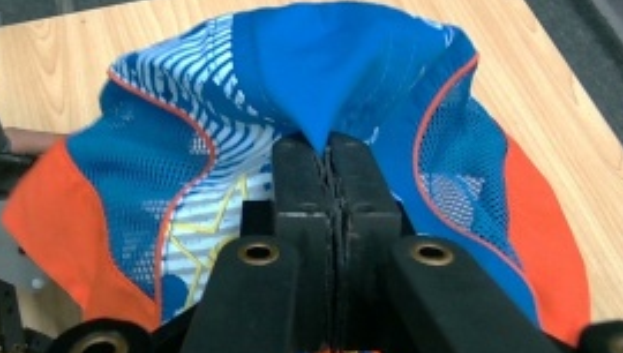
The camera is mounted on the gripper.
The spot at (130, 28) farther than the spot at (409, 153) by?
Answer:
29.7 centimeters
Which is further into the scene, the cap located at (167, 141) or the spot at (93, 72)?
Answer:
the spot at (93, 72)
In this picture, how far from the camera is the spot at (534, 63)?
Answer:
50.1 centimeters
